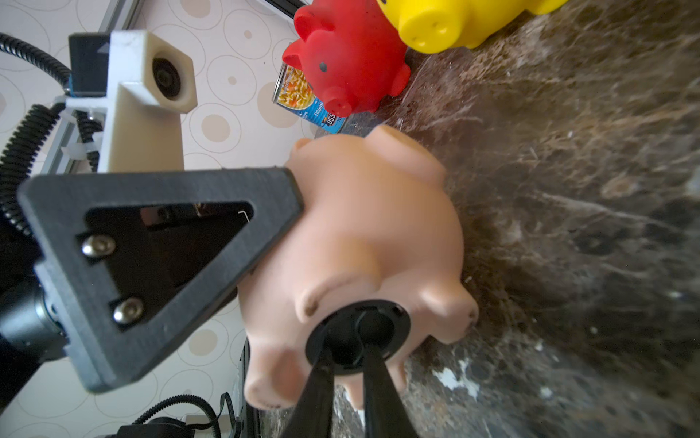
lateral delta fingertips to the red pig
Left: 0.002 m
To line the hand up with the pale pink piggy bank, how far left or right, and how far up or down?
Right: 0.002 m; up: 0.038 m
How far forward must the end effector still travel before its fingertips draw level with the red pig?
Approximately 0.180 m
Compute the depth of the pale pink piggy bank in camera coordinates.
Approximately 0.075 m
